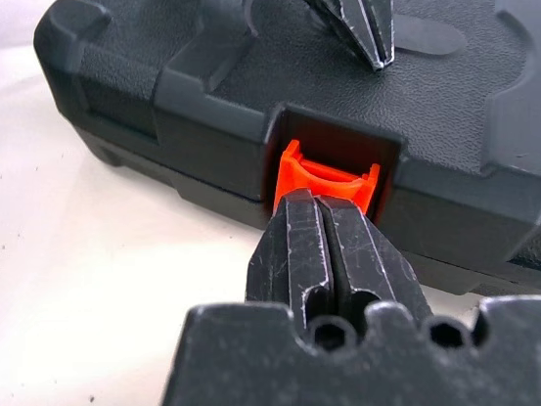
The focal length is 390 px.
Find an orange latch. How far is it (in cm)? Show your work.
Position in the image: (298, 172)
Edge pixels: (278, 174), (373, 190)
Span in the image = √((373 − 278)² + (190 − 174)²) = 96 px
True span ≈ 2.9 cm
Distance from the camera = focal length × true span ÷ span in the image = 390 × 2.9 ÷ 96 = 11.8 cm
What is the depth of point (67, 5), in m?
0.140
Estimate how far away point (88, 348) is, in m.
0.133
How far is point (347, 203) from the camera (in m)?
0.098
